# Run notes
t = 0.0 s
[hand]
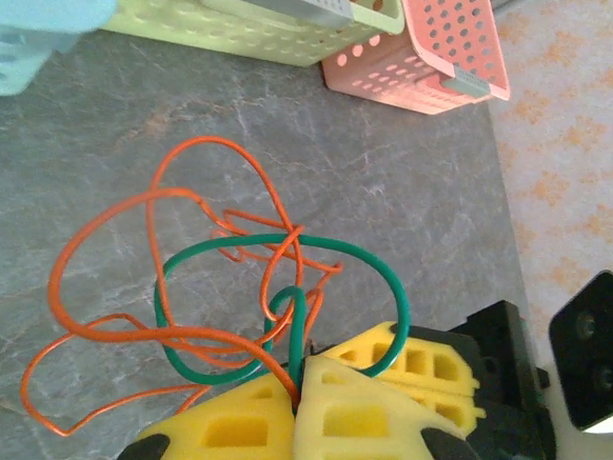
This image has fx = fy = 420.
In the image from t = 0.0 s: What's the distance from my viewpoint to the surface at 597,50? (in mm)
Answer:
Approximately 637 mm.
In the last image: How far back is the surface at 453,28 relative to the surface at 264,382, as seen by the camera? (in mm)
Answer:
Approximately 371 mm.
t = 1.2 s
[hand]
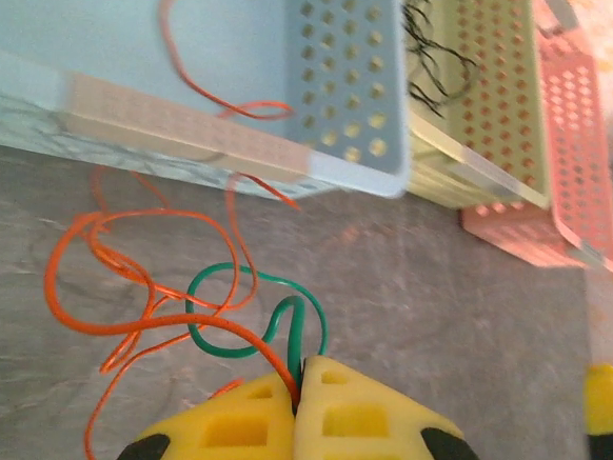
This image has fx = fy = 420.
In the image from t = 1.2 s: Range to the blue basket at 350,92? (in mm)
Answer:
Approximately 219 mm.
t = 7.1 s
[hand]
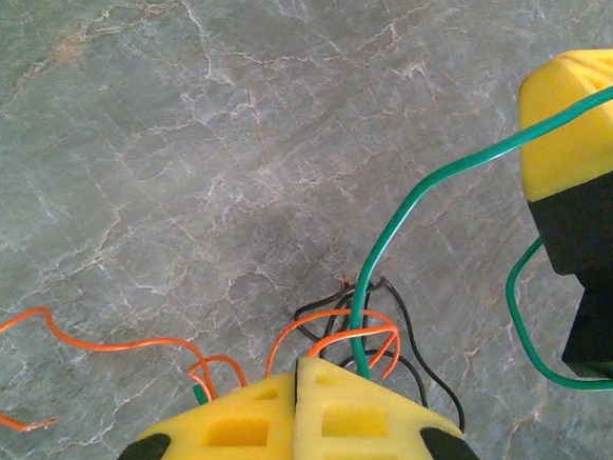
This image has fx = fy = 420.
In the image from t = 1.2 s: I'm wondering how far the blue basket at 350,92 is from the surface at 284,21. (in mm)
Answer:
Approximately 85 mm.
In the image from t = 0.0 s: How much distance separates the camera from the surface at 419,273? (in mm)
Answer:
Approximately 396 mm.
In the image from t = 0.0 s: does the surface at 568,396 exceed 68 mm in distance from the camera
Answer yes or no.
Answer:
Yes.
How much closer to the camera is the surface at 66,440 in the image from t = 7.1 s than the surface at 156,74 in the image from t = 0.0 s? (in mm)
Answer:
71 mm.
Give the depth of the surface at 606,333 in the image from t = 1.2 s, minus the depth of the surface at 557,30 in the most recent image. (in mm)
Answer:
329 mm.
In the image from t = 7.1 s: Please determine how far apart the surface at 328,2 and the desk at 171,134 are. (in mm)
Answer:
Approximately 133 mm.
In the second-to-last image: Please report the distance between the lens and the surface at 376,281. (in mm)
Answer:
Approximately 302 mm.
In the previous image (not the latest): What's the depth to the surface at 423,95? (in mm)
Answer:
Approximately 374 mm.
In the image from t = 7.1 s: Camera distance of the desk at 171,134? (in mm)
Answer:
Approximately 189 mm.
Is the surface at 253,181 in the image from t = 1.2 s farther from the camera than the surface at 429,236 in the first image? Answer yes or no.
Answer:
No.
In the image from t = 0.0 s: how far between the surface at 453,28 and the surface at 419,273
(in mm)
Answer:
Approximately 271 mm.
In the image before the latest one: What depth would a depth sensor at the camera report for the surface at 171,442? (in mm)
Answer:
Approximately 61 mm.
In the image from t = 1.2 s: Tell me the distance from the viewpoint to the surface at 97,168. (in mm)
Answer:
Approximately 178 mm.
